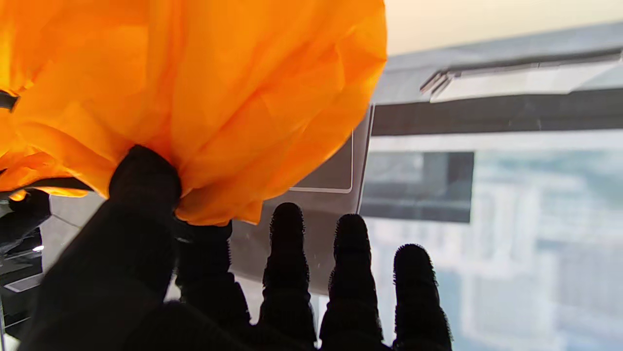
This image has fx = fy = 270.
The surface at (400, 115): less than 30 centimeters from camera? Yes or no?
no
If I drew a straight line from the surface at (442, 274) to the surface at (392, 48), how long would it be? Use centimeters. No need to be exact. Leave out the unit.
37
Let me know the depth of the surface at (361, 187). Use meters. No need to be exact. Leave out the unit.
0.47
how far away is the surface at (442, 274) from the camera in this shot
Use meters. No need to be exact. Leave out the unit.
0.44
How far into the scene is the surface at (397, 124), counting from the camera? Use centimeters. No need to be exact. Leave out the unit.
46
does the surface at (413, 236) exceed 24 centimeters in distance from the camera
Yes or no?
yes
